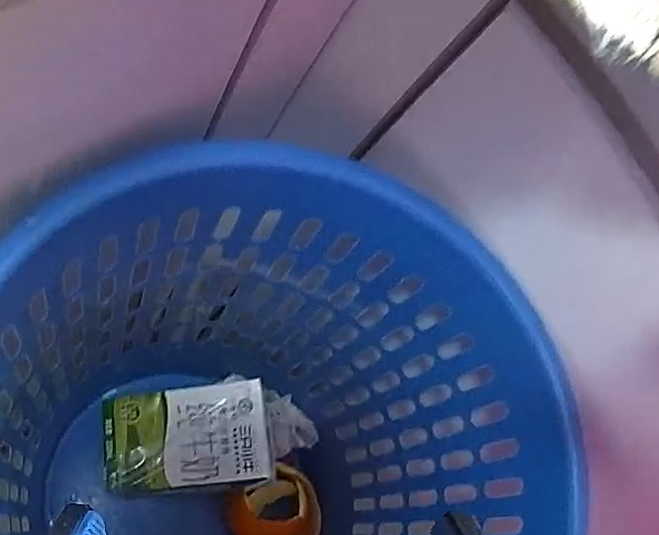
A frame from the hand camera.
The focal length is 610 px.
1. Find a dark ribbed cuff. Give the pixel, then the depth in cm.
can't see any dark ribbed cuff
2. Compute the depth of the orange peel in camera coordinates. Give it in cm.
40.0
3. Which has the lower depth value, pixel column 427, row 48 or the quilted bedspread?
not found
4. At which pixel can you see a crumpled white tissue, and how far away, in cm?
column 288, row 419, 40.6 cm
